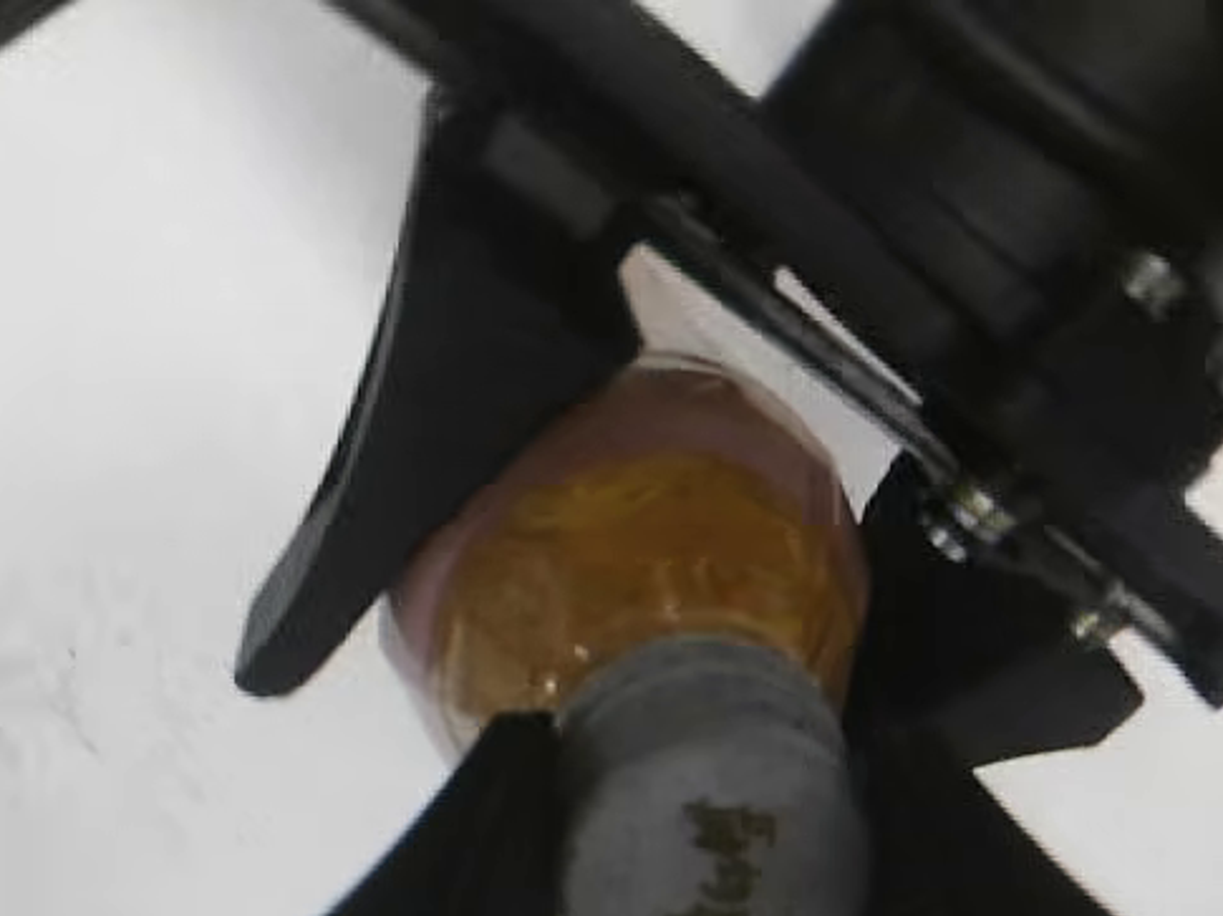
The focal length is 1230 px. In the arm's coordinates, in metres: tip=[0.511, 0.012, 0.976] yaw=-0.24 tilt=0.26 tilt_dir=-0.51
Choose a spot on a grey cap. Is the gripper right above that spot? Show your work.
Grey cap: pixel (714, 856)
Going straight down, the gripper lands at: (715, 818)
Gap right in the image ≈ -0.005 m
Gap up in the image ≈ 0.010 m, after correcting for the viewing angle (in raw pixels, the point is below the landing spot)
Image right, in the arm's axes = (cos(yaw), sin(yaw)) = (cos(-0.24), sin(-0.24)) = (0.971, -0.238)
Image up, in the arm's axes = (-sin(yaw), cos(yaw)) = (0.238, 0.971)
Move = gap right × image right + gap up × image up = -0.005 × (0.971, -0.238) + 0.010 × (0.238, 0.971) = (-0.002, 0.011) m
Target = tip + move = (0.511, 0.012) + (-0.002, 0.011) = (0.509, 0.023) m
Distance to move = √((-0.002)² + 0.011²) = 0.011 m
Lined up (within 0.02 m)? 0.011 < 0.02, so yes
